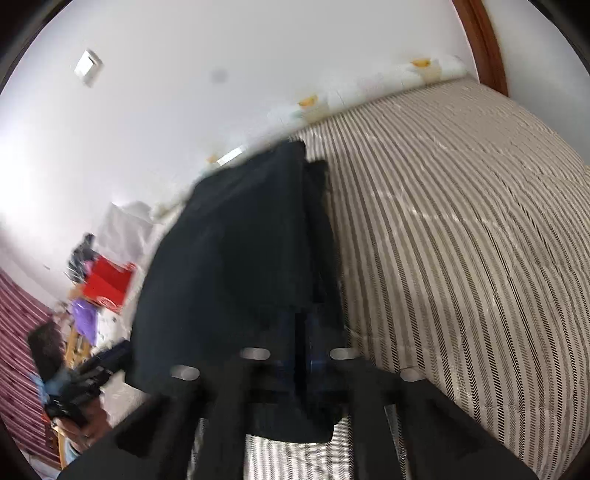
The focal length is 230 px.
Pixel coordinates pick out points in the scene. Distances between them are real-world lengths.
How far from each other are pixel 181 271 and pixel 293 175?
0.132 meters

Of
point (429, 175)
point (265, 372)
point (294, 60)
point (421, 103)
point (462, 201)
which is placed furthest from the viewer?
point (294, 60)

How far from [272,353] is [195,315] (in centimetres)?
9.2

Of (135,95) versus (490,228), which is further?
(135,95)

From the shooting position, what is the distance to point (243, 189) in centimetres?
21.6

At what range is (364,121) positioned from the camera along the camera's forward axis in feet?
1.059

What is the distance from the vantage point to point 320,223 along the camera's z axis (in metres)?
0.186

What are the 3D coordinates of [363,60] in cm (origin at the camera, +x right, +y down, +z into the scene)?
(13.2, -39.1, 33.1)

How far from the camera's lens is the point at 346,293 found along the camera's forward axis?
0.563 ft

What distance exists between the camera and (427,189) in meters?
0.187

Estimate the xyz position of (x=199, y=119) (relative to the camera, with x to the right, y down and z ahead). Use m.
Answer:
(-0.236, -0.307, 0.435)

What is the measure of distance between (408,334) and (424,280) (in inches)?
1.63

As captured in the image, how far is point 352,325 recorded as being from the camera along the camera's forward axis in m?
0.154

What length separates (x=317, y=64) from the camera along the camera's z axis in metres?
0.347

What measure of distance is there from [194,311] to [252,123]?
45.0 centimetres

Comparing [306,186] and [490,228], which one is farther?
[306,186]

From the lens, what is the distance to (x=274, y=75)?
0.368m

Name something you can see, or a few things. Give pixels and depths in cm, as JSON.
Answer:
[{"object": "dark garment", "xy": [236, 259], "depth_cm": 16.4}]
